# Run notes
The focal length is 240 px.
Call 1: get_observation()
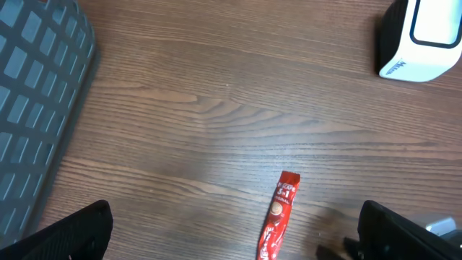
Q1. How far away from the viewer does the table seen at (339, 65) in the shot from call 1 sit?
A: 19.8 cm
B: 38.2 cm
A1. B

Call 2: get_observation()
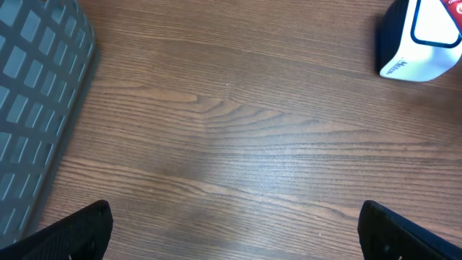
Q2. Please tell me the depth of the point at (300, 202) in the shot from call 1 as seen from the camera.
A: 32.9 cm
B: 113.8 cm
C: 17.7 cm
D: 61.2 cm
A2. A

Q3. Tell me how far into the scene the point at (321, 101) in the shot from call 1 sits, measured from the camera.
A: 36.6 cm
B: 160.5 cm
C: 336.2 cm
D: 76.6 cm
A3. A

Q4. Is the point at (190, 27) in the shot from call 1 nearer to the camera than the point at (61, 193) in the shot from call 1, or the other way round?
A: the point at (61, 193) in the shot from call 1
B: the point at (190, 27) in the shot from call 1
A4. A

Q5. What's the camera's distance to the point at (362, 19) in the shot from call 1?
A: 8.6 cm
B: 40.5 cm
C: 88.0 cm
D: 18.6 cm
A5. B

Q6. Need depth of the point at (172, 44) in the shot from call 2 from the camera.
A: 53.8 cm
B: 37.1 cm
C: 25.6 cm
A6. B

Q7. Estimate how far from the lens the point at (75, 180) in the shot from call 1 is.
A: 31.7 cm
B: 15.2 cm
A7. A

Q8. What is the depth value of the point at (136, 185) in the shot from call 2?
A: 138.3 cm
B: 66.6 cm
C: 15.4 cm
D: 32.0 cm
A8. D

